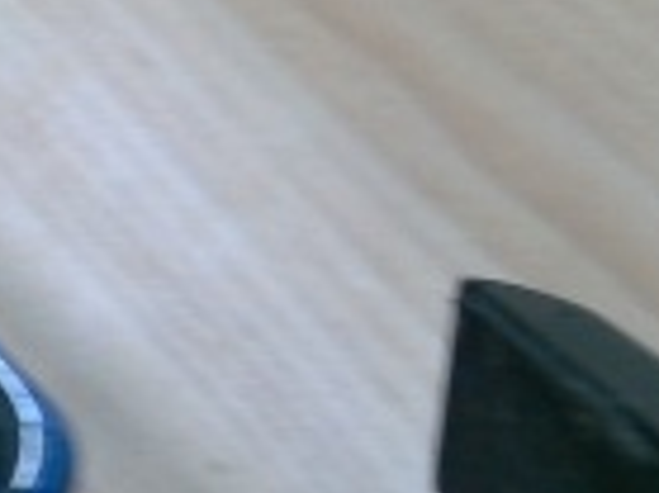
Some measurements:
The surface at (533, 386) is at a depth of 8.8 centimeters.
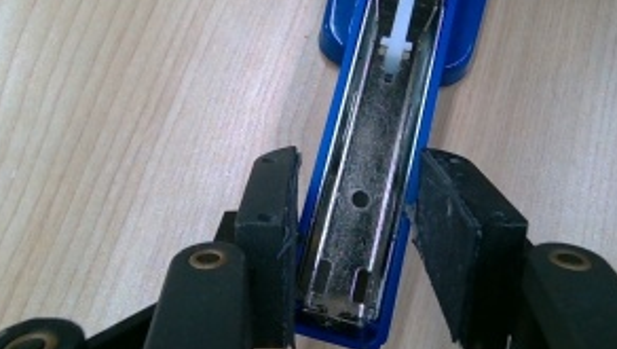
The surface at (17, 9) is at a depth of 16.5 centimeters.
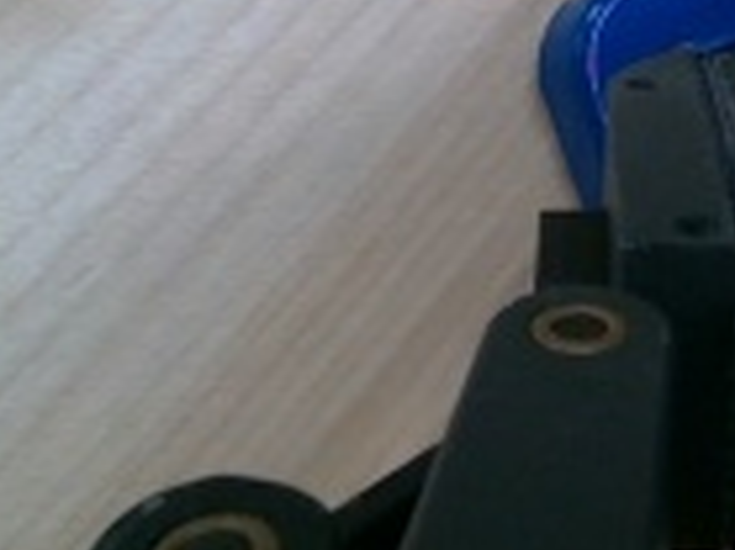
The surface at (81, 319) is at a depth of 11.6 centimeters.
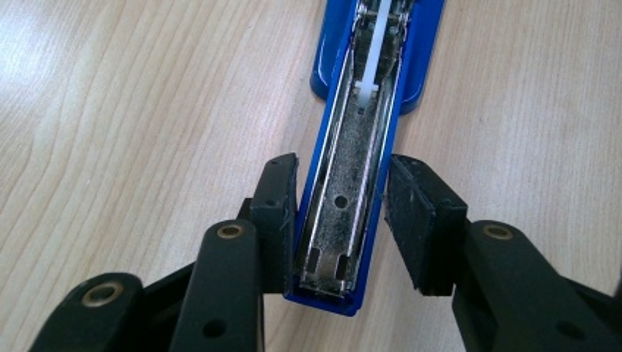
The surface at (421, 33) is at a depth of 13.8 centimeters.
